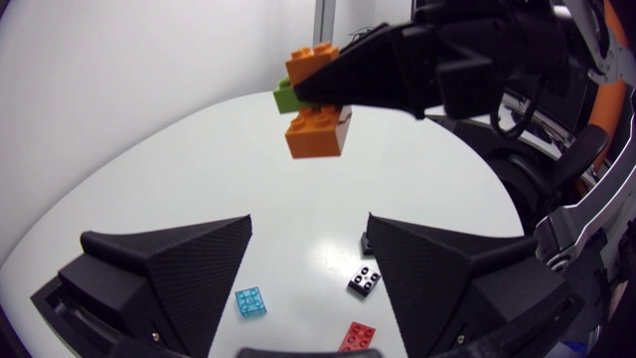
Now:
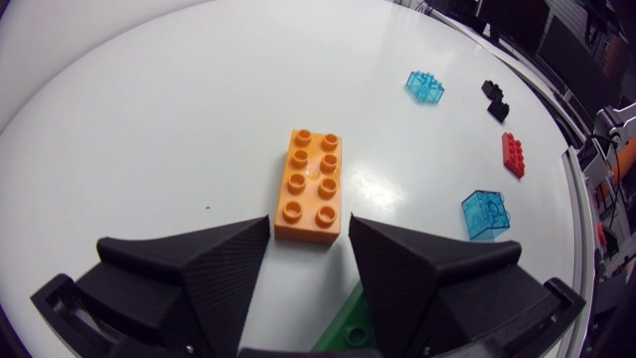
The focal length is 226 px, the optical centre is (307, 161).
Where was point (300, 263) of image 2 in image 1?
out of view
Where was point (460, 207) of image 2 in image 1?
out of view
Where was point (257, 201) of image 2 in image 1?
out of view
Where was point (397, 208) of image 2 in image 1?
out of view
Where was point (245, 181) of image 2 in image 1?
out of view
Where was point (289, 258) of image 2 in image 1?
out of view
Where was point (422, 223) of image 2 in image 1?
out of view
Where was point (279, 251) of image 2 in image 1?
out of view
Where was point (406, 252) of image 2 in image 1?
on the gripper
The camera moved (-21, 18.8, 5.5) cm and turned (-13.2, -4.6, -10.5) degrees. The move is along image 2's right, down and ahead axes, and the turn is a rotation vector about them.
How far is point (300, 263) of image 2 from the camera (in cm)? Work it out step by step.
Match in image 1: out of view, so can't triangulate
Depth ≈ 10.8 cm
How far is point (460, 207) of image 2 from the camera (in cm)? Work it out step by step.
Match in image 1: out of view, so can't triangulate
Depth ≈ 13.9 cm
